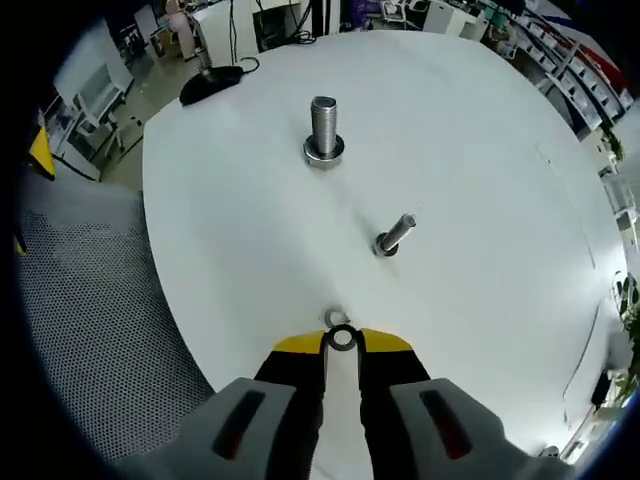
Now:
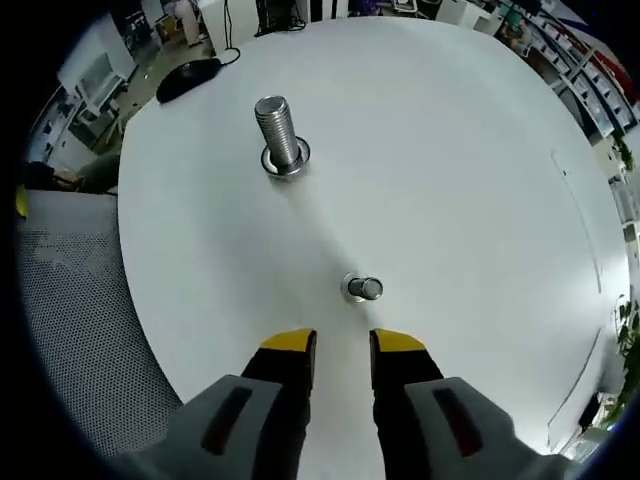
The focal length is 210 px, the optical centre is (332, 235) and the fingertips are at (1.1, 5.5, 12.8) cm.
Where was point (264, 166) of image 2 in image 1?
[305, 154]
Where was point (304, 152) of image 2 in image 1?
[339, 145]
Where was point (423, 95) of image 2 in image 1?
[422, 98]
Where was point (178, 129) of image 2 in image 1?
[208, 128]
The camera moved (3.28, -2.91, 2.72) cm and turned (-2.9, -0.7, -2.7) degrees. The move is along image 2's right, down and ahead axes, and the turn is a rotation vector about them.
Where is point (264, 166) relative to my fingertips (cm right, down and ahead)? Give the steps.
Match in image 1: (305, 154)
Lens distortion: too large to triangulate
Depth ≈ 14.2 cm
Right of the camera ≈ -5.0 cm
Down from the camera ≈ -5.1 cm
From the fingertips = (right, down, depth) - fingertips = (-5.0, -5.1, 14.2) - (1.1, 5.5, 12.8) = (-6.1, -10.6, 1.4) cm
Would the fingertips close on that exact spot? no
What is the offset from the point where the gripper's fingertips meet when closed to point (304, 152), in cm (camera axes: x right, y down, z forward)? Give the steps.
Match in image 1: (339, 145)
Lens distortion: too large to triangulate
Depth ≈ 14.6 cm
Right of the camera ≈ -2.1 cm
Down from the camera ≈ -6.2 cm
From the fingertips = (right, down, depth) - fingertips = (-2.1, -6.2, 14.6) - (1.1, 5.5, 12.8) = (-3.2, -11.7, 1.8) cm
Would the fingertips close on that exact spot? no
